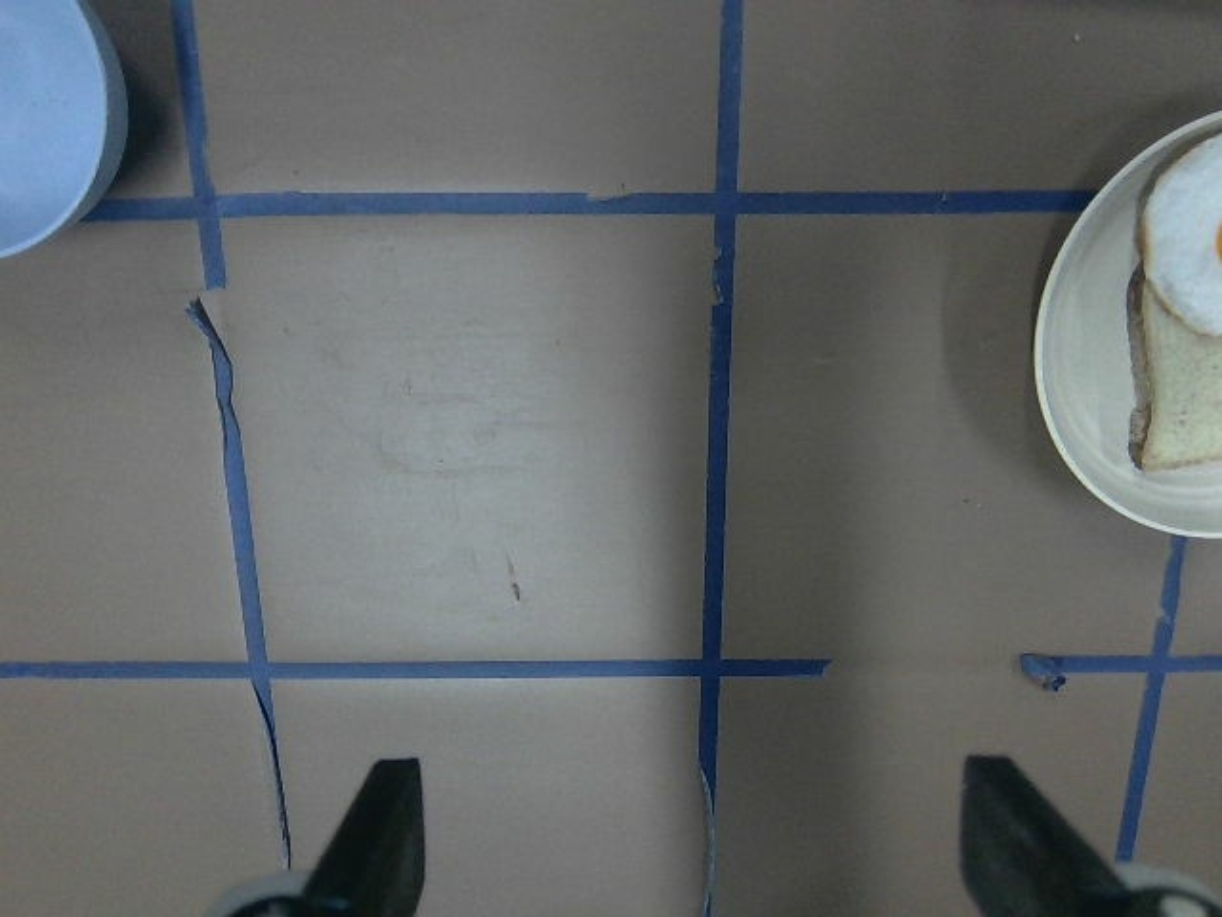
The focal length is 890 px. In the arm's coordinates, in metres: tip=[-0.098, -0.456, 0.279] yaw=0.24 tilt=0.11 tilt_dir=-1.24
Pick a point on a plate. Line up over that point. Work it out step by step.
Plate: pixel (1083, 373)
Going straight down, the gripper lands at: (638, 452)
Offset right in the image ~ 0.212 m
Offset up in the image ~ 0.035 m
Image right, in the arm's axes = (cos(yaw), sin(yaw)) = (cos(0.24), sin(0.24)) = (0.971, 0.238)
Image up, in the arm's axes = (-sin(yaw), cos(yaw)) = (-0.238, 0.971)
Move = offset right * image right + offset up * image up = 0.212 * (0.971, 0.238) + 0.035 * (-0.238, 0.971) = (0.198, 0.084) m
New position = tip + move = (-0.098, -0.456) + (0.198, 0.084) = (0.100, -0.372) m
Distance to move = sqrt(0.198**2 + 0.084**2) = 0.215 m
Lined up to begin with (within 0.02 m)? 0.215 >= 0.02, so no
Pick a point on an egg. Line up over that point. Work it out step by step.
Egg: pixel (1180, 218)
Going straight down, the gripper lands at: (638, 452)
Offset right in the image ~ 0.238 m
Offset up in the image ~ 0.105 m
Image right, in the arm's axes = (cos(yaw), sin(yaw)) = (cos(0.24), sin(0.24)) = (0.971, 0.238)
Image up, in the arm's axes = (-sin(yaw), cos(yaw)) = (-0.238, 0.971)
Move = offset right * image right + offset up * image up = 0.238 * (0.971, 0.238) + 0.105 * (-0.238, 0.971) = (0.206, 0.159) m
New position = tip + move = (-0.098, -0.456) + (0.206, 0.159) = (0.108, -0.297) m
Distance to move = sqrt(0.206**2 + 0.159**2) = 0.260 m
Lined up to begin with (within 0.02 m)? 0.260 >= 0.02, so no
